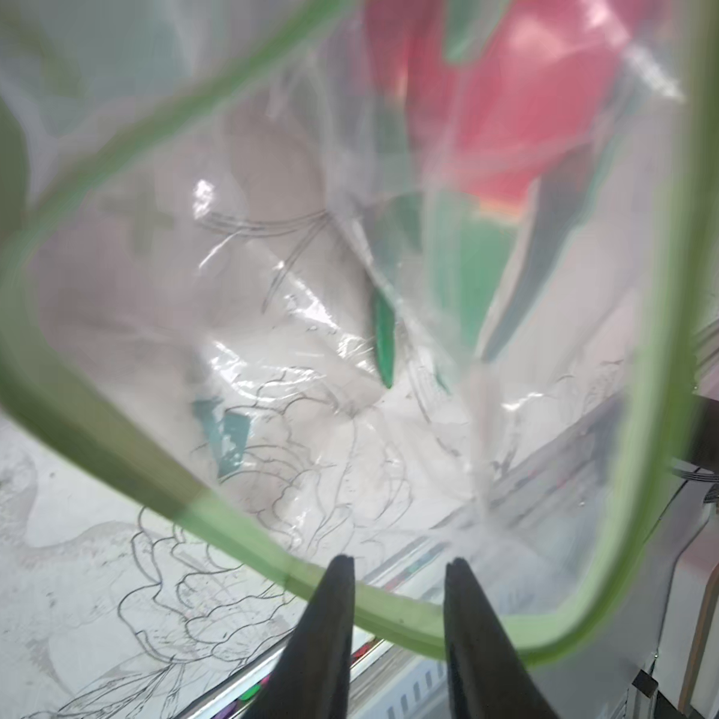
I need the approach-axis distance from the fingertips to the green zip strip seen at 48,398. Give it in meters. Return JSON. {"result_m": 0.047}
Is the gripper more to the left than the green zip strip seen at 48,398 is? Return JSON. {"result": false}
